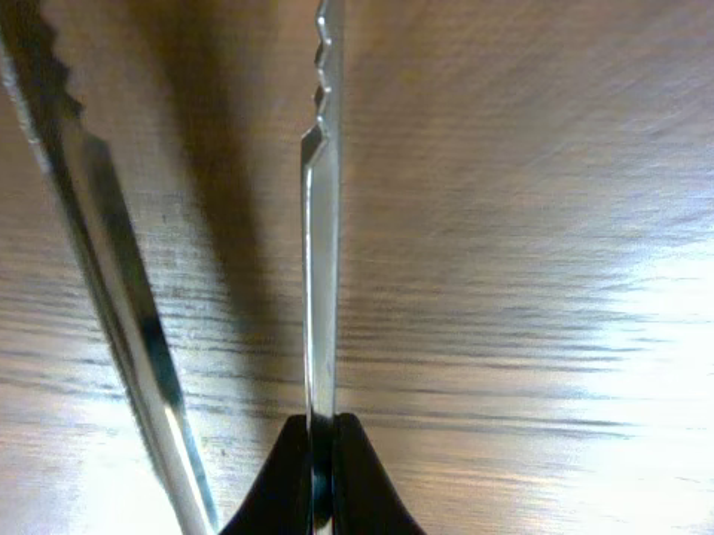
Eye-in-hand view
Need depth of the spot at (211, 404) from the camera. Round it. 11 cm
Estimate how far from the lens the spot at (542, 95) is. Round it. 7 cm
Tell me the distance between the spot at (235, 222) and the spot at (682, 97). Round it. 7 cm
